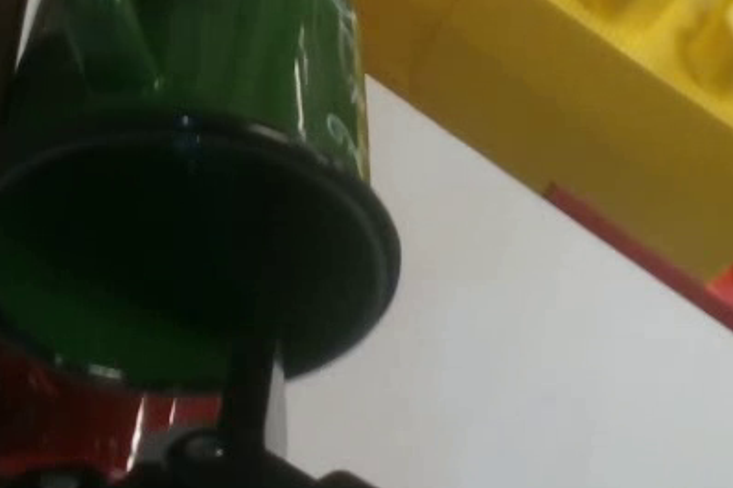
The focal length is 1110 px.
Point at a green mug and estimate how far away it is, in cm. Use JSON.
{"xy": [175, 207], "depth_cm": 28.3}
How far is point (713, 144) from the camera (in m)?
0.86
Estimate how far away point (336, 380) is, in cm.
47.5
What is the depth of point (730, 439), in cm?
52.7
